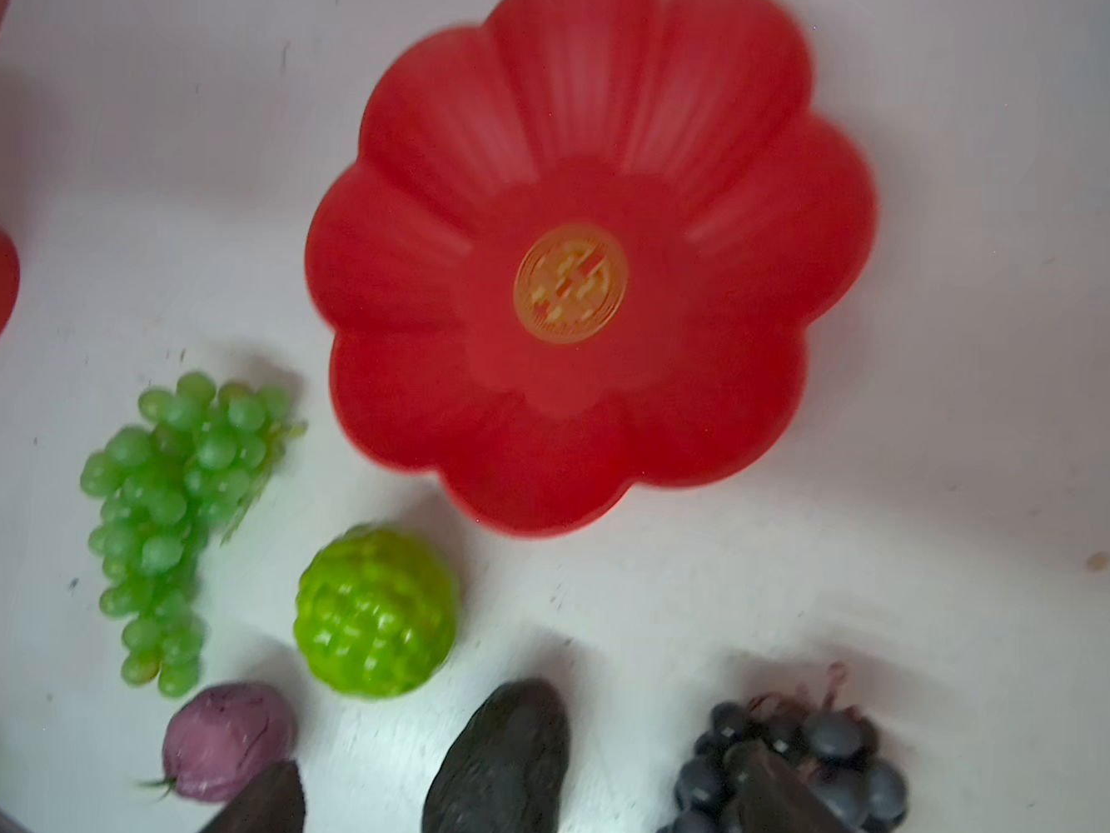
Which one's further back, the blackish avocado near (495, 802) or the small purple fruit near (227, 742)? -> small purple fruit
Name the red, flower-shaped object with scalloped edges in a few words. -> A red plastic bowl
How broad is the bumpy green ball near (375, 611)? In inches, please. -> 2.9
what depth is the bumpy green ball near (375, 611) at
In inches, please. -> 9.6
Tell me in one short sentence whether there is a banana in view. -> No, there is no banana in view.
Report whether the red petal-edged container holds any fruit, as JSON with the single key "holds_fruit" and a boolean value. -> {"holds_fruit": false}
